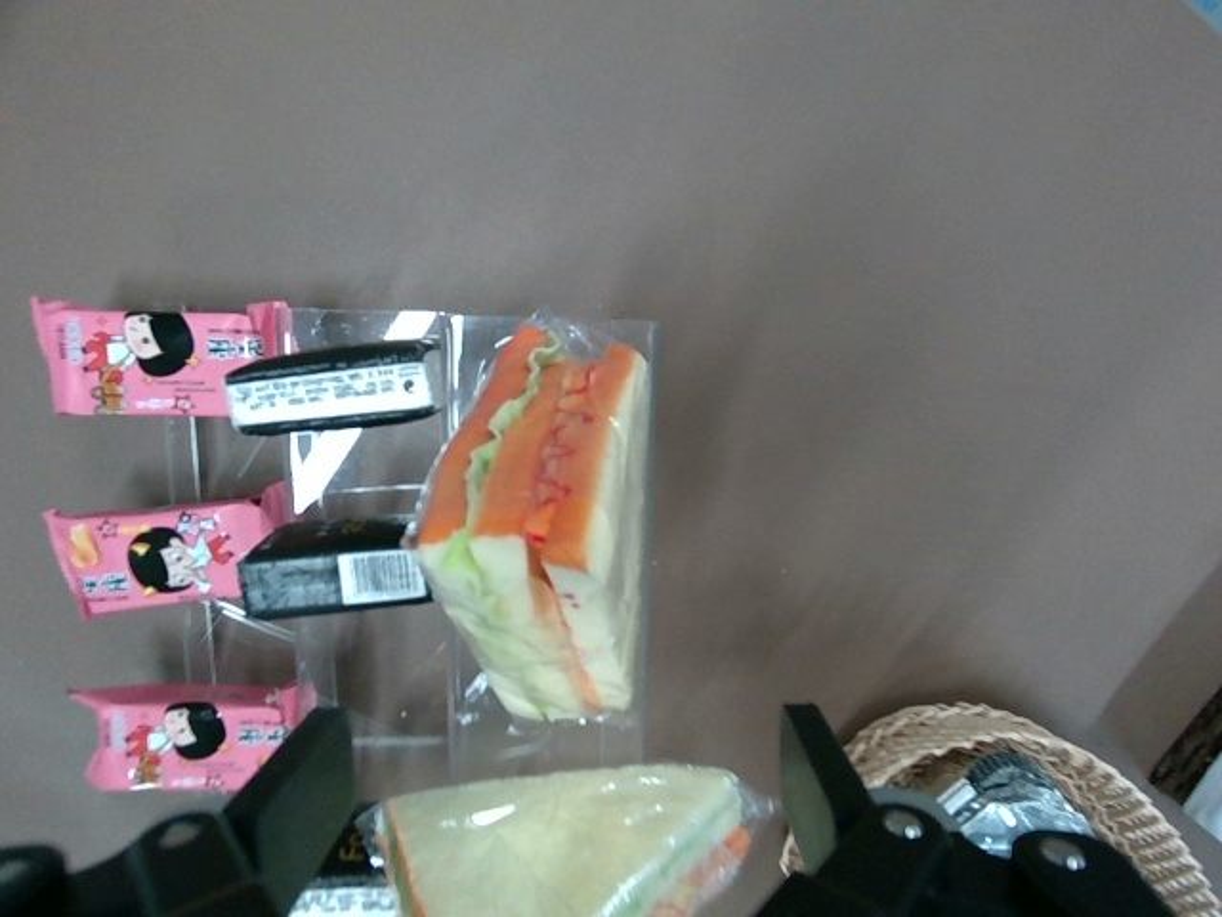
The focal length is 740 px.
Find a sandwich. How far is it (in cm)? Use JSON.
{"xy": [564, 841], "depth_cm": 25.8}
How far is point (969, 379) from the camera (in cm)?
43.7
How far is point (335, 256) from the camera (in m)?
0.399
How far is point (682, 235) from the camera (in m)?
0.410
